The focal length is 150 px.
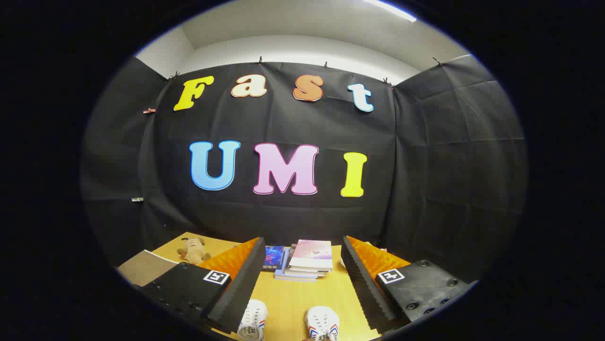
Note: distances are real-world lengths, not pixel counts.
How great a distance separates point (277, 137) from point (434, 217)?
1.038m

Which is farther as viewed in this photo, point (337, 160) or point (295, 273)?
point (337, 160)

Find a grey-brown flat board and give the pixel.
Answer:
[144, 267]

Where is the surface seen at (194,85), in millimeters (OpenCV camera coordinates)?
(-864, -809, 750)

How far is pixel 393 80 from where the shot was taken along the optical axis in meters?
0.908

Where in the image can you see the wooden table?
(293, 303)

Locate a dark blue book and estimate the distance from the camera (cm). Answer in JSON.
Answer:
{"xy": [273, 258], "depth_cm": 54.4}

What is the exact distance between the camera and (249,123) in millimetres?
814

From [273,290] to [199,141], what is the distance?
98.7 centimetres

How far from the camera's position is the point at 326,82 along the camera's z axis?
33.55 inches

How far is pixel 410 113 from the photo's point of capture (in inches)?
31.69

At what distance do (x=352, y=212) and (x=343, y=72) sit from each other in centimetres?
111.6

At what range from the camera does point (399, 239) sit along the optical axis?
2.663 ft

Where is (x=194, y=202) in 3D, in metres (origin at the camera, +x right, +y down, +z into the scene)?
(-0.716, 0.193, 0.798)

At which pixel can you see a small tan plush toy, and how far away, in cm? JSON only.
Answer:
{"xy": [193, 251], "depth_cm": 47.8}

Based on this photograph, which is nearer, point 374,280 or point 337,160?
point 374,280

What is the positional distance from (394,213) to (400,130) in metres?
0.652

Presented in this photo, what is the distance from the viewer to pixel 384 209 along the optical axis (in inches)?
35.94

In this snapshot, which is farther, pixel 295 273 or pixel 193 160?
pixel 193 160

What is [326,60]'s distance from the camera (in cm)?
85.2

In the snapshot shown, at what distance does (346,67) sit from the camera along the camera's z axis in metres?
0.869
